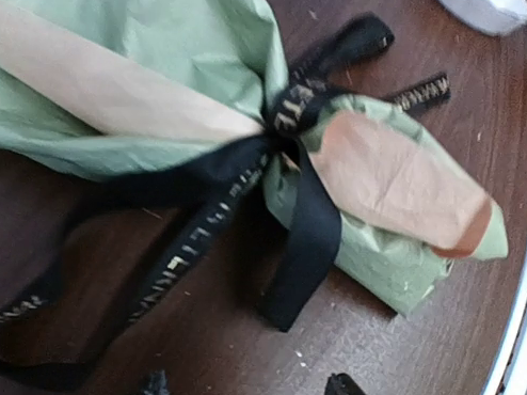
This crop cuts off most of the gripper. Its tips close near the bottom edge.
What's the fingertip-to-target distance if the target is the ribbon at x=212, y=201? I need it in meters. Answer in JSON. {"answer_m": 0.097}
